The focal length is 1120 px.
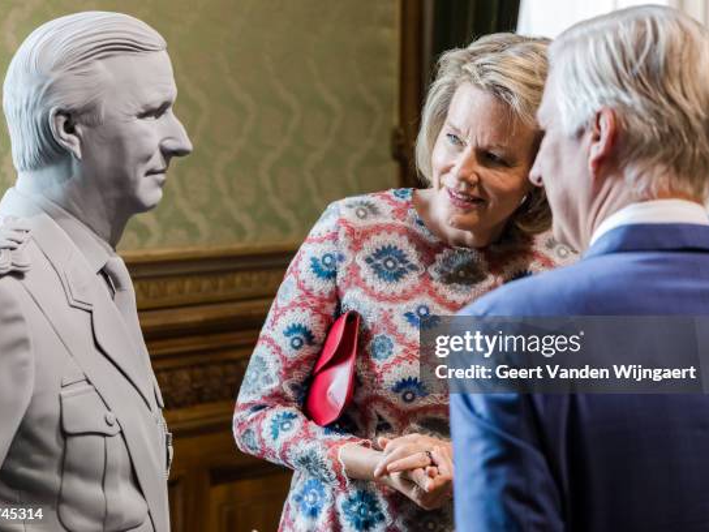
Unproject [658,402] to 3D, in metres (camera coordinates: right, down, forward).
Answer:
(0.30, 0.14, 1.11)

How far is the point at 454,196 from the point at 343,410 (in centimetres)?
41

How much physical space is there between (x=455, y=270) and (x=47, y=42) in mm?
948

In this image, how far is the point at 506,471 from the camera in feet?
3.63

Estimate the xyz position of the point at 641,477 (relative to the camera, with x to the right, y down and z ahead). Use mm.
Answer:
(284, 209, 1104)

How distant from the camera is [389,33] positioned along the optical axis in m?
3.80

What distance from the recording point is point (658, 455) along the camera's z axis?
3.61ft

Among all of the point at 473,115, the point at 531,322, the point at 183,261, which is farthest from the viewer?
the point at 183,261

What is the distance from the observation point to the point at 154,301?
10.6 feet

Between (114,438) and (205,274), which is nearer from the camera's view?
(114,438)

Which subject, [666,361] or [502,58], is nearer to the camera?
[666,361]

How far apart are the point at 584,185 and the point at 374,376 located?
79 cm

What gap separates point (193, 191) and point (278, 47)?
21.5 inches

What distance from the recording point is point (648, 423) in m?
1.10

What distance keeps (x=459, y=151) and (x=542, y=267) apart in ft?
0.91

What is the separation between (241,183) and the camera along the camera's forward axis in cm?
347

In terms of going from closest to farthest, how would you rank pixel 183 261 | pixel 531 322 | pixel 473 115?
pixel 531 322 < pixel 473 115 < pixel 183 261

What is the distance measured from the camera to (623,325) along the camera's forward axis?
44.4 inches

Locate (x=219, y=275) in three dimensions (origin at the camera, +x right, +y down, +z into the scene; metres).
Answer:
(-0.41, 0.03, 3.40)

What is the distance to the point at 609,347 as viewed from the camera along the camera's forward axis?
1138 mm

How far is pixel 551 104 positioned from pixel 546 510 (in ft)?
1.43

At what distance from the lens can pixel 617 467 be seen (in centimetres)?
110

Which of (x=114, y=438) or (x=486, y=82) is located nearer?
(x=114, y=438)
